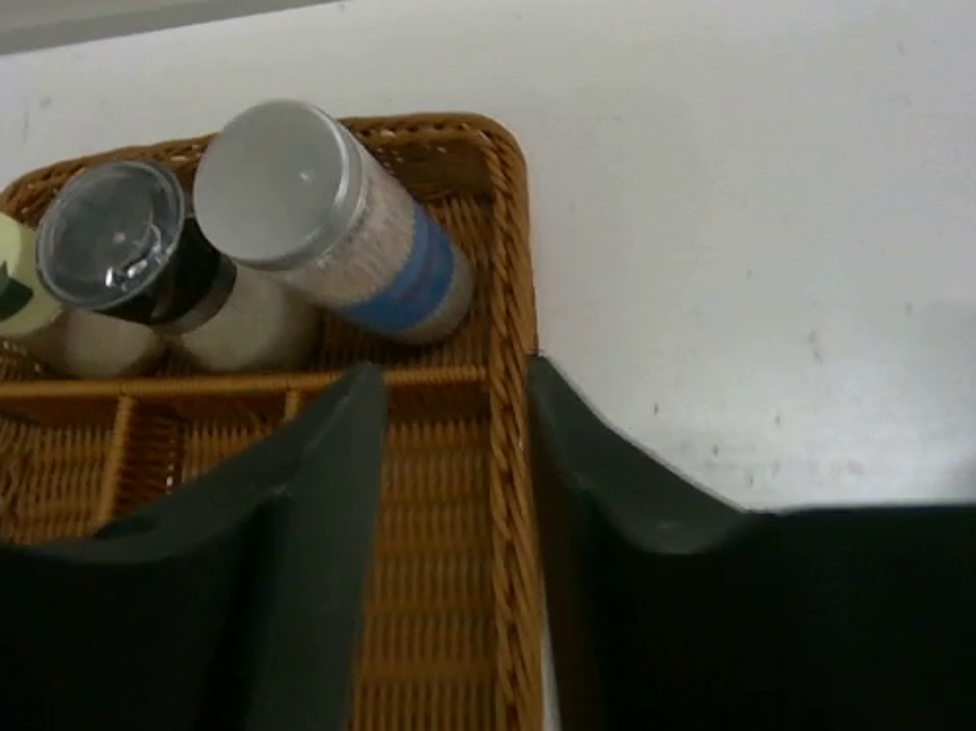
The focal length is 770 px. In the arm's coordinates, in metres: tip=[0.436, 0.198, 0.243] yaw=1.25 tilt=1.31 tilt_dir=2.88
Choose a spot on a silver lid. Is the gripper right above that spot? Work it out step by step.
Silver lid: pixel (281, 177)
Spot straight below the gripper: (585, 521)
Gap right in the picture ≈ -0.073 m
Gap up in the picture ≈ 0.091 m
Picture right, in the arm's axes = (cos(yaw), sin(yaw)) = (cos(1.25), sin(1.25)) = (0.315, 0.949)
Picture up, in the arm's axes = (-sin(yaw), cos(yaw)) = (-0.949, 0.315)
Move = gap right * picture right + gap up * picture up = -0.073 * (0.315, 0.949) + 0.091 * (-0.949, 0.315) = (-0.109, -0.041) m
Target = tip + move = (0.436, 0.198) + (-0.109, -0.041) = (0.327, 0.157) m
Distance to move = sqrt((-0.109)^2 + (-0.041)^2) = 0.116 m
Lined up (within 0.02 m)? 0.116 >= 0.02, so no
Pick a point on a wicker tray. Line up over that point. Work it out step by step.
Wicker tray: pixel (28, 455)
Spot straight below the gripper: (585, 521)
Gap right in the picture ≈ -0.288 m
Gap up in the picture ≈ 0.041 m
Picture right, in the arm's axes = (cos(yaw), sin(yaw)) = (cos(1.25), sin(1.25)) = (0.315, 0.949)
Picture up, in the arm's axes = (-sin(yaw), cos(yaw)) = (-0.949, 0.315)
Move = gap right * picture right + gap up * picture up = -0.288 * (0.315, 0.949) + 0.041 * (-0.949, 0.315) = (-0.130, -0.260) m
Target = tip + move = (0.436, 0.198) + (-0.130, -0.260) = (0.306, -0.062) m
Distance to move = sqrt((-0.130)^2 + (-0.260)^2) = 0.291 m
Lined up already (within 0.02 m)? 0.291 >= 0.02, so no
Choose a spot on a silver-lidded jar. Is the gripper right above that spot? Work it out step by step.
Silver-lidded jar: pixel (124, 251)
Spot straight below the gripper: (585, 521)
Gap right in the picture ≈ -0.144 m
Gap up in the picture ≈ 0.082 m
Picture right, in the arm's axes = (cos(yaw), sin(yaw)) = (cos(1.25), sin(1.25)) = (0.315, 0.949)
Picture up, in the arm's axes = (-sin(yaw), cos(yaw)) = (-0.949, 0.315)
Move = gap right * picture right + gap up * picture up = -0.144 * (0.315, 0.949) + 0.082 * (-0.949, 0.315) = (-0.123, -0.111) m
Target = tip + move = (0.436, 0.198) + (-0.123, -0.111) = (0.313, 0.087) m
Distance to move = sqrt((-0.123)^2 + (-0.111)^2) = 0.166 m
Lined up (within 0.02 m)? 0.166 >= 0.02, so no
